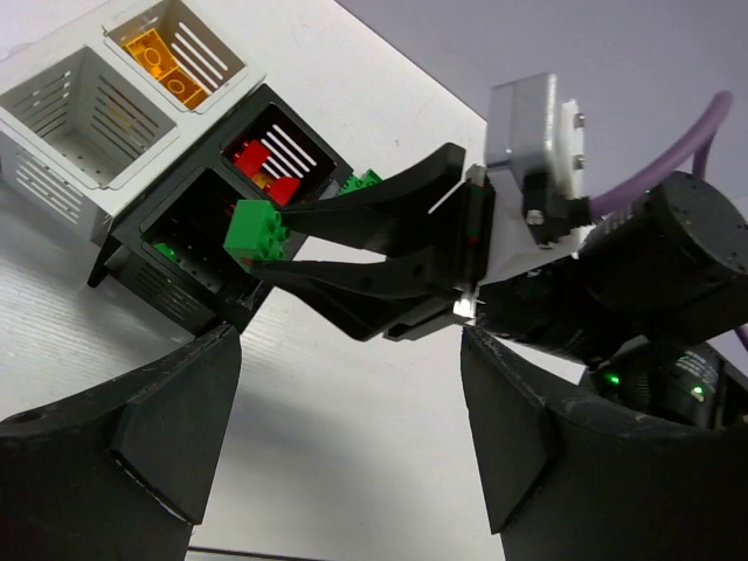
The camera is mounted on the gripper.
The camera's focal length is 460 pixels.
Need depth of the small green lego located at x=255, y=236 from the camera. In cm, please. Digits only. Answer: 24.8
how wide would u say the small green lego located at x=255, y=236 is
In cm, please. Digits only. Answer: 3.0
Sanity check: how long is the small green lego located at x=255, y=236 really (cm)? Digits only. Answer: 4.3
